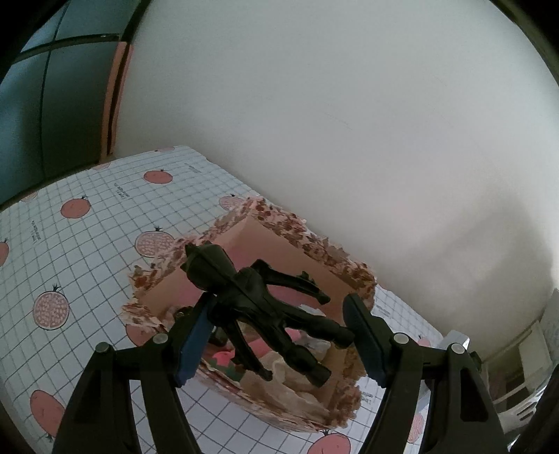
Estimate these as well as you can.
The photo places point (351, 273) at a depth of 31 cm.
The depth of point (304, 246) is 33 cm.
The z-distance from the camera to point (103, 191) is 33 cm.
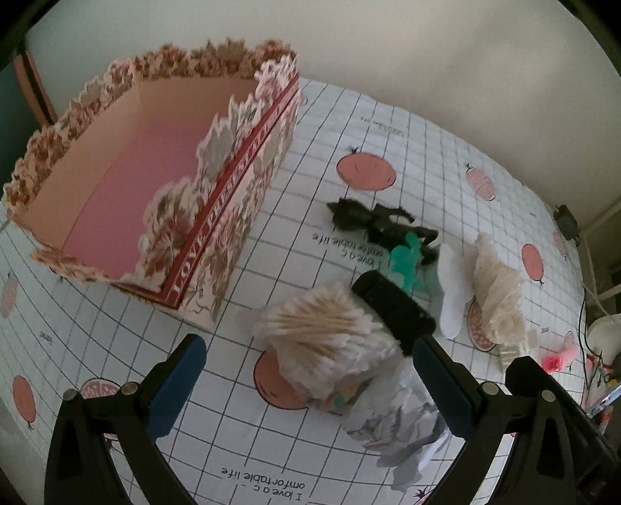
The photo places point (441, 400) at a depth of 7 cm.
The depth of point (379, 401) is 12 cm.
The z-distance from the camera to point (303, 250) is 21 cm.
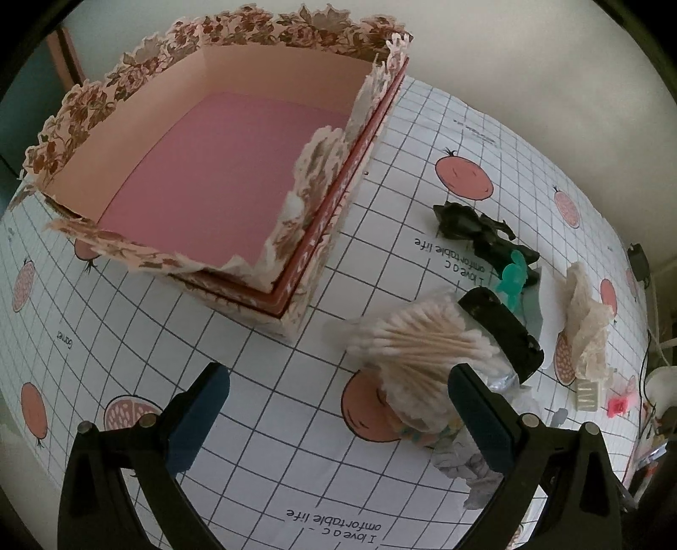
The photo places point (259, 305) at a depth of 8 cm.
The depth of point (462, 118) is 26 cm.
The z-distance from the camera to point (501, 426) is 6 cm.
